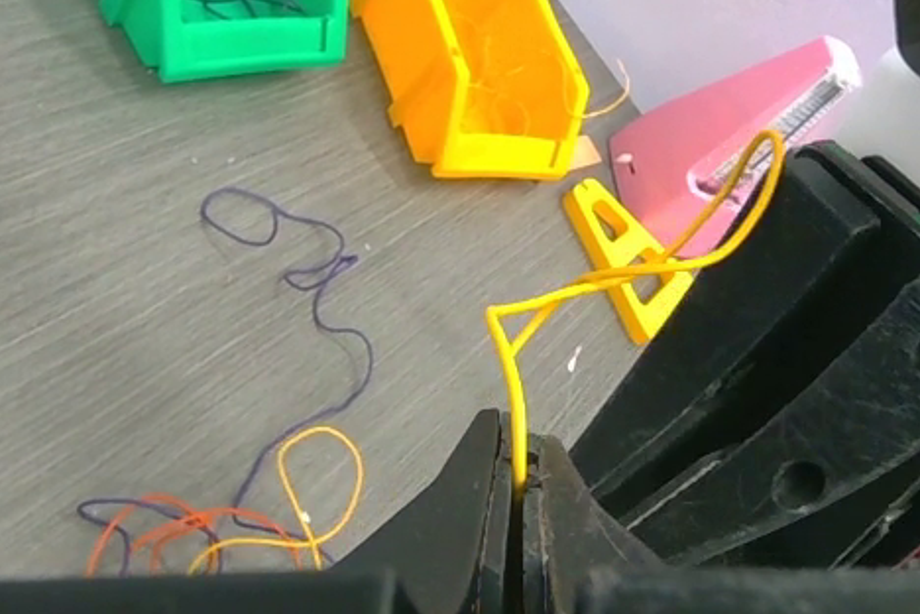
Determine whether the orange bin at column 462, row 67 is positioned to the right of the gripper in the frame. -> No.
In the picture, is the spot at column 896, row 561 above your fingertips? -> No.
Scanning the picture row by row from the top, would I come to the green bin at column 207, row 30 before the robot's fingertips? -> Yes.
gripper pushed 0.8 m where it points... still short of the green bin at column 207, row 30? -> No.
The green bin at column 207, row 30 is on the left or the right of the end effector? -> left
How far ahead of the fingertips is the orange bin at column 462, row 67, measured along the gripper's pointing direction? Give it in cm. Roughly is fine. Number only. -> 38
